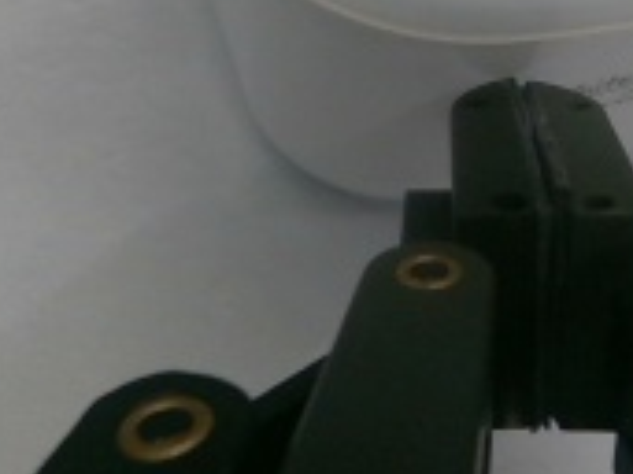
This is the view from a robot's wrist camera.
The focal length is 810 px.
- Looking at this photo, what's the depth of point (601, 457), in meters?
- about 0.12m
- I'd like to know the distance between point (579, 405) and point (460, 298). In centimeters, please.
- about 2cm
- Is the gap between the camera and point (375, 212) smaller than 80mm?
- no
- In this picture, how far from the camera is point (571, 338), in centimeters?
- about 8cm
